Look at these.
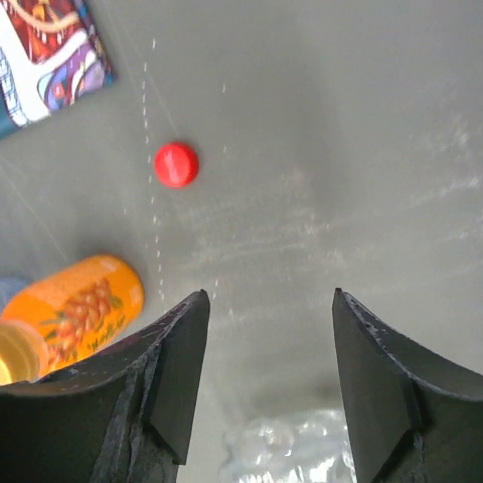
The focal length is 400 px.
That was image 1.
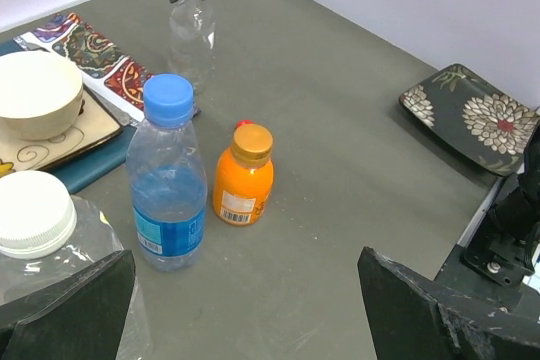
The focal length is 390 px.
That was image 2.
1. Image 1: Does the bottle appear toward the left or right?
left
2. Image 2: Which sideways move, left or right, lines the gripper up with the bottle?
left
